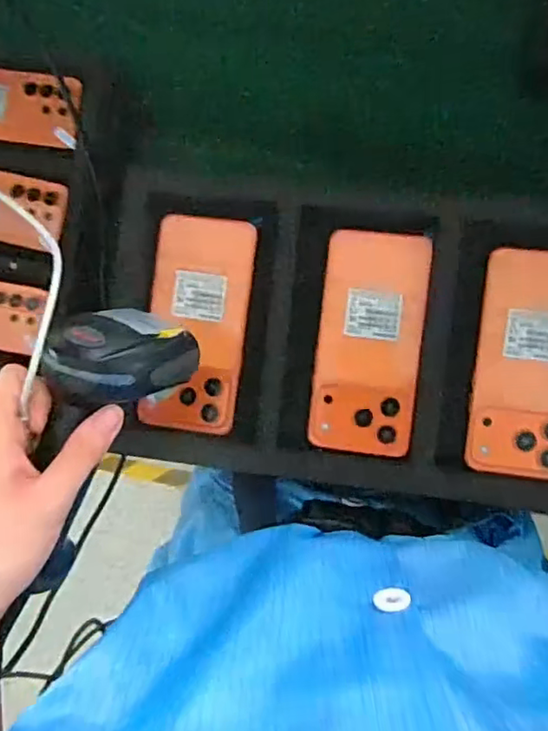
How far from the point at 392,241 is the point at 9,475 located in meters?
0.30

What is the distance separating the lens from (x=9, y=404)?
1.020ft

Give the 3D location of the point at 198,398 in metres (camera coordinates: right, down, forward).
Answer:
(-0.058, 0.026, 0.450)

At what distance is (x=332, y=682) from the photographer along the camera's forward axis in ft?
0.87

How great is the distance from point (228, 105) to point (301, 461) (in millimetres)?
474

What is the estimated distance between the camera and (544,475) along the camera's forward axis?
42.1 cm

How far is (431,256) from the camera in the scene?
1.403 ft

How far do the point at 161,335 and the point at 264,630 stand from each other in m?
0.17

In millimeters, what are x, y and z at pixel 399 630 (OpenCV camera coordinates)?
(63, 133, 296)

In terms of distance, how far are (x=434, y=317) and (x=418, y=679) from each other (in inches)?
9.83

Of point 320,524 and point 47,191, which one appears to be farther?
point 47,191

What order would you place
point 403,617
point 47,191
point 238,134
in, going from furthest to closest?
point 238,134
point 47,191
point 403,617

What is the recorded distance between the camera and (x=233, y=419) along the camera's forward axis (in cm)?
45.1

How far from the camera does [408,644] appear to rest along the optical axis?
283 millimetres

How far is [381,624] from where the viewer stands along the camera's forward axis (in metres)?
0.30

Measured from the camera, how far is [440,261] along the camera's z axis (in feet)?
1.40

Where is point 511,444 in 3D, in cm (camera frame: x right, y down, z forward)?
(17.2, 5.8, 42.5)

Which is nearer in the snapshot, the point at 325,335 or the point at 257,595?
the point at 257,595

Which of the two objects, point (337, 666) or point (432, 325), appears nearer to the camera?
point (337, 666)

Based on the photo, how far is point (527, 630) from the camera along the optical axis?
1.116ft

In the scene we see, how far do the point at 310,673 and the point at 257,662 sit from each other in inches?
1.05

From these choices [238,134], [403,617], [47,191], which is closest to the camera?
[403,617]
